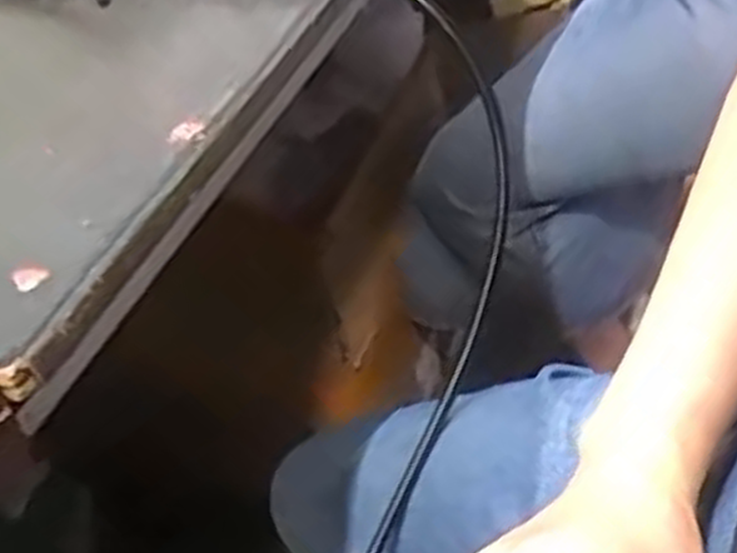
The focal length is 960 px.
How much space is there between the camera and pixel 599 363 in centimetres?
108.0

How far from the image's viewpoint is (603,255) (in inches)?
40.58

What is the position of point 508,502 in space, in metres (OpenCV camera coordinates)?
(0.073, 0.117, 0.489)

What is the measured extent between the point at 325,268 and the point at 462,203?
0.141 m

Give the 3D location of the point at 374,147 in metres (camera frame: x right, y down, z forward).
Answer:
(0.008, -0.120, 0.921)

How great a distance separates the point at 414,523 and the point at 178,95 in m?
0.262

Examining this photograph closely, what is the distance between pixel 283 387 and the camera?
951 millimetres

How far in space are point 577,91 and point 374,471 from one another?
44.1cm

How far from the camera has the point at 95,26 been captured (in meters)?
0.537

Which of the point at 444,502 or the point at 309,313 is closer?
the point at 444,502

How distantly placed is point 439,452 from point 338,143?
0.522m

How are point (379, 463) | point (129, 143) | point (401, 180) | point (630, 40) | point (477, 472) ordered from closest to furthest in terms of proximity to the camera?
point (129, 143), point (477, 472), point (379, 463), point (630, 40), point (401, 180)

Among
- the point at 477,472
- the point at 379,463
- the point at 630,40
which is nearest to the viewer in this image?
the point at 477,472

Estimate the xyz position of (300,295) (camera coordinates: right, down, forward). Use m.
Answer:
(-0.059, 0.018, 0.880)

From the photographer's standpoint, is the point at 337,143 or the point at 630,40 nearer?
the point at 630,40

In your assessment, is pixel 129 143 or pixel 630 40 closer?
pixel 129 143

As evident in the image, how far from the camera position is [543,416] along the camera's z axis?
1.673 ft

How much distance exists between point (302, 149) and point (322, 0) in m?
0.416

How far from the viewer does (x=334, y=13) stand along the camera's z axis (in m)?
0.552

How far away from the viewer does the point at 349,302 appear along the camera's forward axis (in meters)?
0.946

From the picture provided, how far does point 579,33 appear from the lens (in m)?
0.929

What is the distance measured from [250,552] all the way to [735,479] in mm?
811

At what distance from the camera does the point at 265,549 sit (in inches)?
42.81
